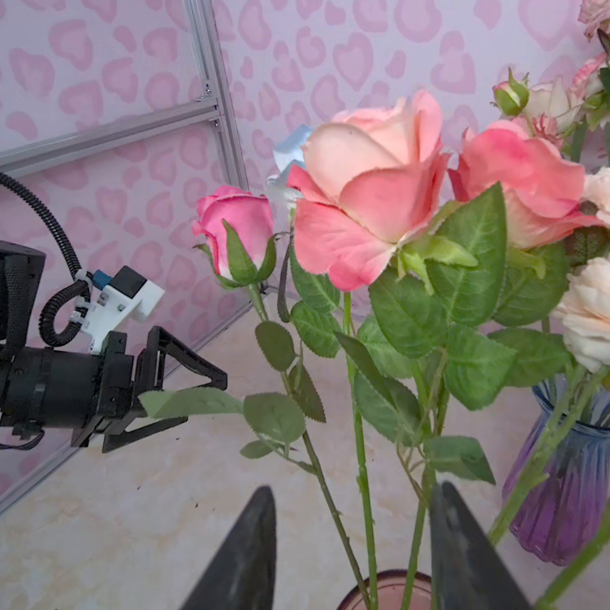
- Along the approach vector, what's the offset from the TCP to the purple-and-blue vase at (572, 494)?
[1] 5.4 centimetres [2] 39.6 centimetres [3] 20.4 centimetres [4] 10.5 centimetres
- 3
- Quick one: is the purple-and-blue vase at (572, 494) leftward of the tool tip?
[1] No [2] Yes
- 1
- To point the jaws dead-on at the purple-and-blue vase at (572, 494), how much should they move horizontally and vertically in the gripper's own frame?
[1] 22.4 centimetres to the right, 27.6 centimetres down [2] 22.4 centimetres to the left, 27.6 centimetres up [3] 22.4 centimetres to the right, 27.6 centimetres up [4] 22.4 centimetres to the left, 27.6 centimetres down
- 1
